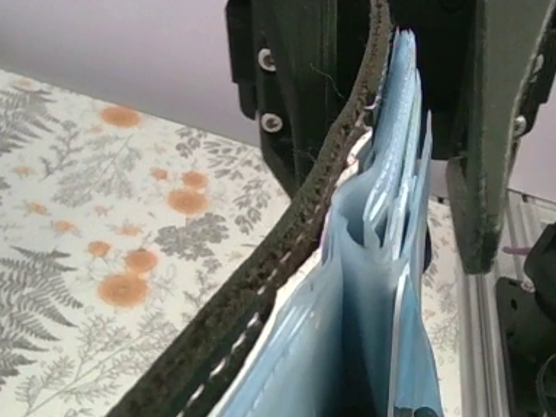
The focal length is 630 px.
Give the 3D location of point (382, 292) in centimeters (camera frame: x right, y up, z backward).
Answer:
(1.5, -1.2, -8.7)

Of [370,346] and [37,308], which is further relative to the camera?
[37,308]

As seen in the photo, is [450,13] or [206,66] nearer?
[450,13]

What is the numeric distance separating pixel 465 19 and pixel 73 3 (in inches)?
30.02

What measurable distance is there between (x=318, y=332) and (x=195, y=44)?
2.597 feet

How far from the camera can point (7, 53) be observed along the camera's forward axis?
89.9cm

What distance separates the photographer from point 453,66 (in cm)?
17.6

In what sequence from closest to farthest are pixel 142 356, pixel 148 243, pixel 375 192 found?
pixel 375 192 < pixel 142 356 < pixel 148 243

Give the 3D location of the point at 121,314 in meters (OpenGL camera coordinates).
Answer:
(-0.129, -0.090, -0.556)

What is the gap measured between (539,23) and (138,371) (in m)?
0.439

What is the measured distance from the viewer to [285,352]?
76mm

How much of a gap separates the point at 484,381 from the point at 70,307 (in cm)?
37.3

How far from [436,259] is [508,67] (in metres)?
0.579

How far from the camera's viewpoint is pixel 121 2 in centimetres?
82.5

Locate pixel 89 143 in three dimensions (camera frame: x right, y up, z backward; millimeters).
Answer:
(-206, 73, -743)

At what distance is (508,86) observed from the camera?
142 mm

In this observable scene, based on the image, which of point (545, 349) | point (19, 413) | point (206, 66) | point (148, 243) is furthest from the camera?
point (206, 66)

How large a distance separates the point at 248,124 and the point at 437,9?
0.716m

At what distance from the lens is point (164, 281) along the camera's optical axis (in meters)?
0.597

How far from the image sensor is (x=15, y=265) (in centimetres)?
57.8

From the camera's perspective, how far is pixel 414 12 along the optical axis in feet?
0.565

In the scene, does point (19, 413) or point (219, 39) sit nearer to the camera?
point (19, 413)

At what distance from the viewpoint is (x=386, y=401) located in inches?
3.42
